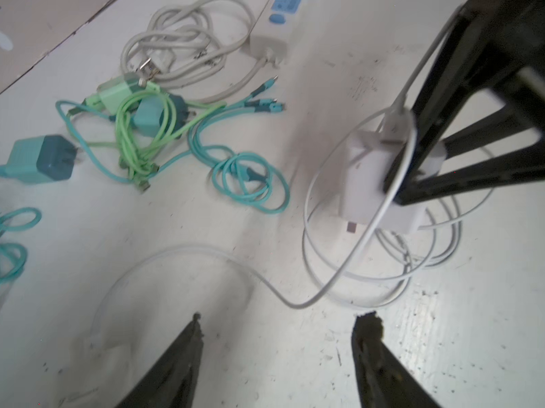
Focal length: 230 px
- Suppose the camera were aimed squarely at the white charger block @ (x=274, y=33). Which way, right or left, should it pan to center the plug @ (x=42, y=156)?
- Left
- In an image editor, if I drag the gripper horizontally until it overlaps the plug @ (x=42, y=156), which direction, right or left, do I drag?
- Left
